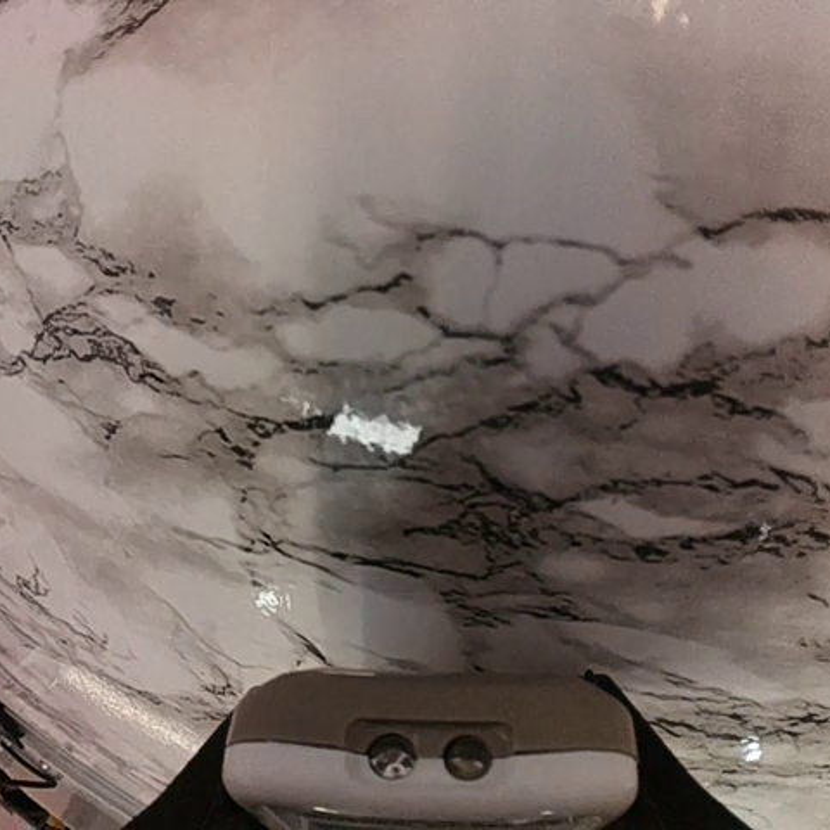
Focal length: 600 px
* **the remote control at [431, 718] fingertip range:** 1.5 in
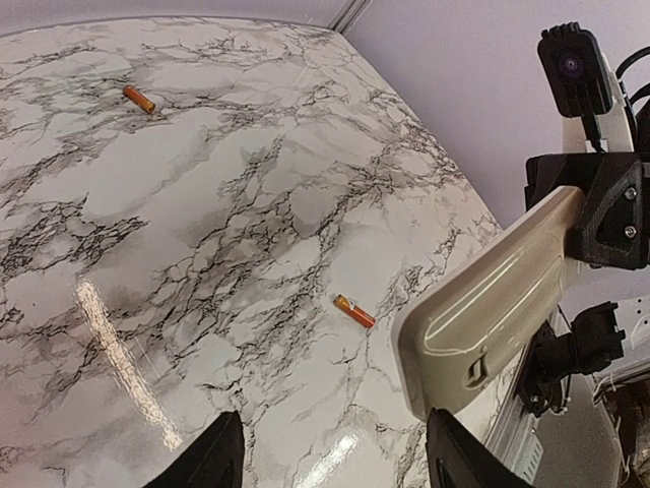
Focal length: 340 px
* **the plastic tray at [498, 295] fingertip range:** 2.6 in
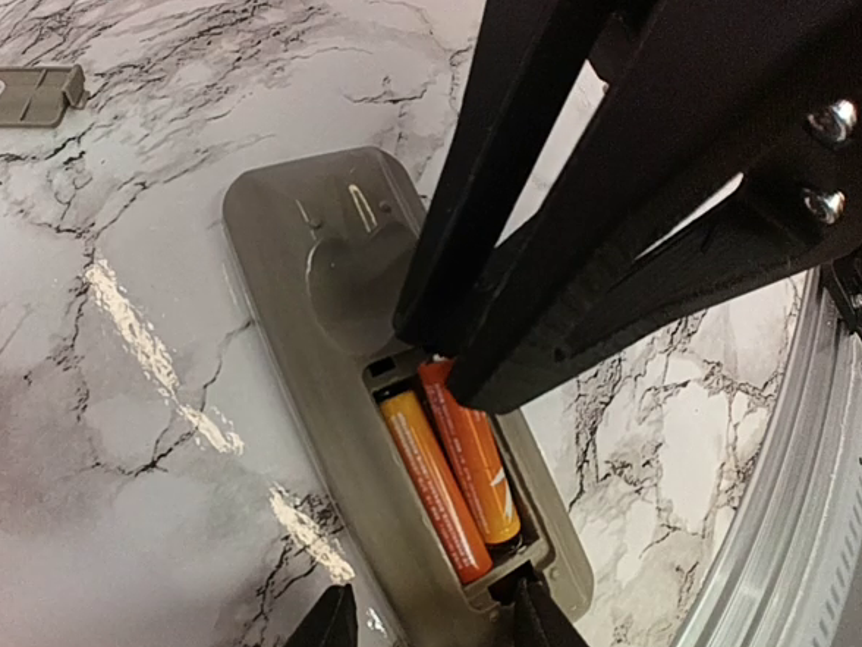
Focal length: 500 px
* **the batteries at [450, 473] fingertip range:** 1.1 in
